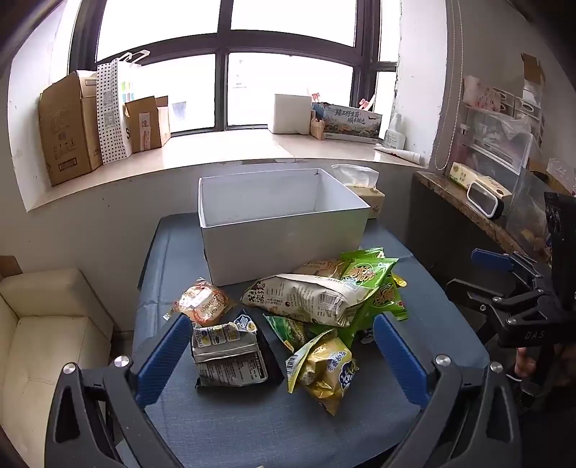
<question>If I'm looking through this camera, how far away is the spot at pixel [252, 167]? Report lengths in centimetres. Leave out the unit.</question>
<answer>53.5</answer>
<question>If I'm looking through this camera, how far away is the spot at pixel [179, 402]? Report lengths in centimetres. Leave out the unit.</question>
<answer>20.6</answer>
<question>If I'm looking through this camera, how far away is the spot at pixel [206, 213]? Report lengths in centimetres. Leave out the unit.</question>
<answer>48.6</answer>
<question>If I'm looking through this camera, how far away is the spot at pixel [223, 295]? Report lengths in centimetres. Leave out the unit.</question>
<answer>33.6</answer>
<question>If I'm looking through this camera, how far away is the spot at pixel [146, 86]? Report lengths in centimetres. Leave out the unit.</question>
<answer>66.3</answer>
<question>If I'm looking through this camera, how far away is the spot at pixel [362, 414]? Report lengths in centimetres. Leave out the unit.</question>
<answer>20.8</answer>
